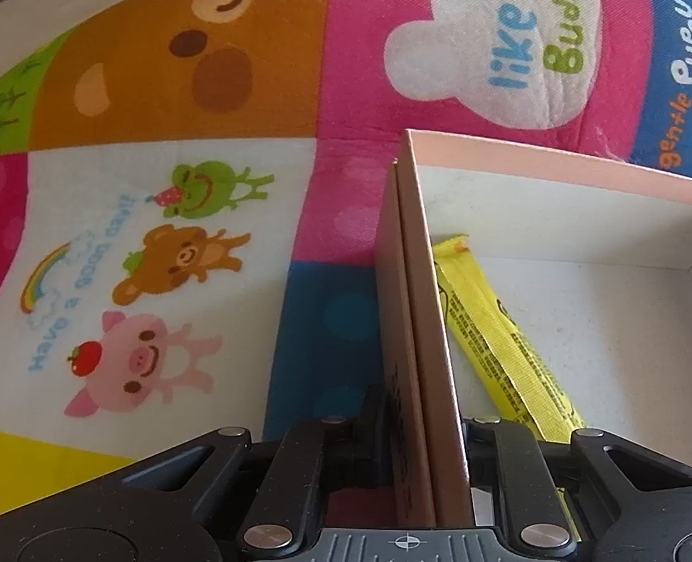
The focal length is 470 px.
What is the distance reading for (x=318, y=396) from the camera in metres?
0.170

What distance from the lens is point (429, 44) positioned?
0.790ft

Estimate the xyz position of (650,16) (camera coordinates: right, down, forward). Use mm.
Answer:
(187, -174, 220)

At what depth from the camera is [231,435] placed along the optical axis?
0.303ft

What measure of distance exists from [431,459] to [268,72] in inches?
9.01

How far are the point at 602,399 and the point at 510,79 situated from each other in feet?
0.603

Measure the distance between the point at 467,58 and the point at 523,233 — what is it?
0.113 m

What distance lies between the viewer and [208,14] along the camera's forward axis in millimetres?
244

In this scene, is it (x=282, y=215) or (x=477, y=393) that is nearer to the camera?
(x=477, y=393)

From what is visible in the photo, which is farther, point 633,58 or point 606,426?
point 633,58

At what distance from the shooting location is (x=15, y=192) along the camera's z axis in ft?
0.868

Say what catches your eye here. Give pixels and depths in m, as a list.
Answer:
- cartoon play mat (185, 124): 0.257 m
- yellow snack stick (499, 349): 0.169 m
- pink box (605, 173): 0.179 m

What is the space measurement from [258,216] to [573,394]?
0.172 meters

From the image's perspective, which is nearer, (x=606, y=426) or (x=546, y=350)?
(x=606, y=426)

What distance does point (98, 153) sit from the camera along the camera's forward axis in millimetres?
259

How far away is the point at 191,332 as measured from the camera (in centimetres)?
19.1

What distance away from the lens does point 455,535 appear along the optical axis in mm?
59

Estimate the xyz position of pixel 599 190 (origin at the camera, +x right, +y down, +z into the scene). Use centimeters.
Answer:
(11.1, -4.1, 18.5)
